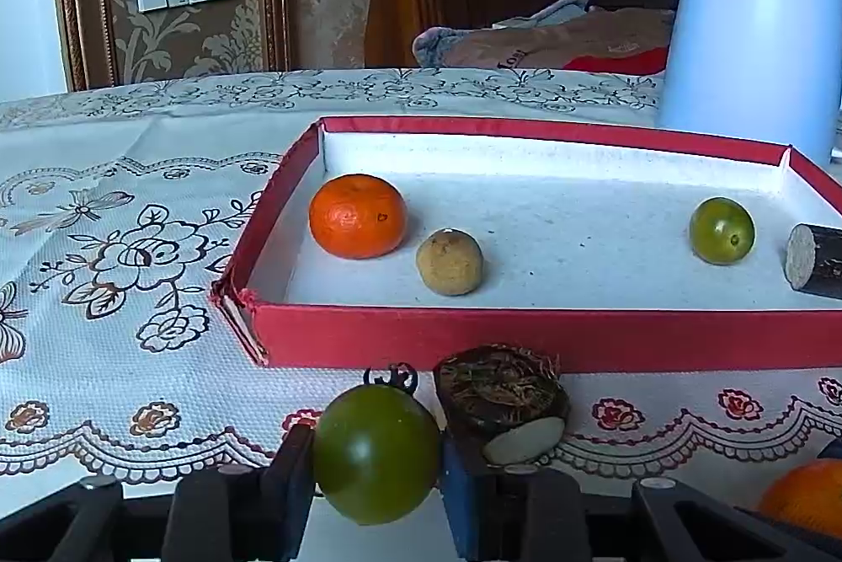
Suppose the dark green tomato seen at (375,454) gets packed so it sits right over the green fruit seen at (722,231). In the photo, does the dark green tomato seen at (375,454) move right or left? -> right
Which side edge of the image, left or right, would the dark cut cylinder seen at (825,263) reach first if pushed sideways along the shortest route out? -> right
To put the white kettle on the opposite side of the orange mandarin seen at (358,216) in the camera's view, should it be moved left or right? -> left
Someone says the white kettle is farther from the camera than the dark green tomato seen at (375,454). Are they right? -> yes
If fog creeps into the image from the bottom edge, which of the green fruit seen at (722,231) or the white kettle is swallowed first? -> the green fruit
